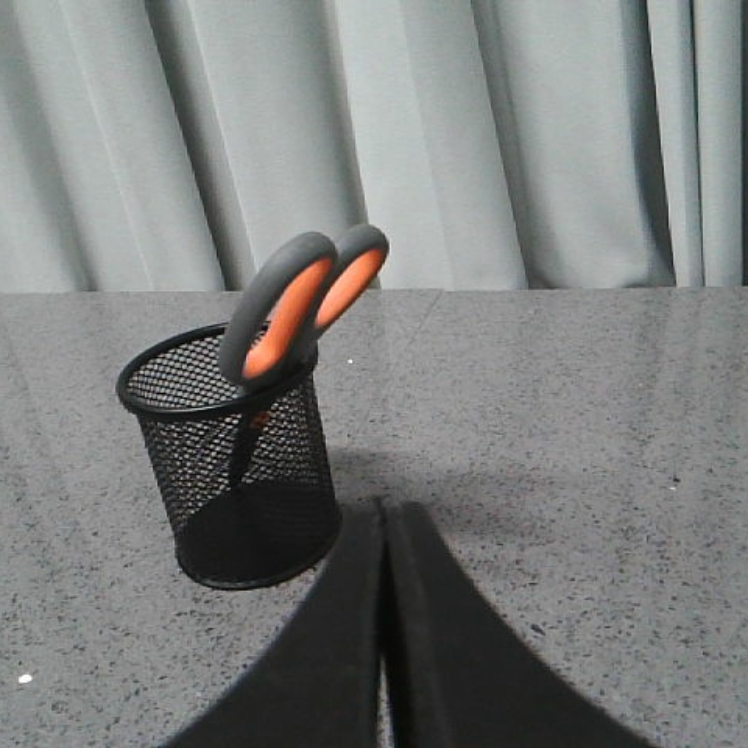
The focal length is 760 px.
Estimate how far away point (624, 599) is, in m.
0.311
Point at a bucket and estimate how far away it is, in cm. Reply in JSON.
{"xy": [234, 458], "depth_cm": 31.7}
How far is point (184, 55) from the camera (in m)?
0.649
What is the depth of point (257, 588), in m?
0.346
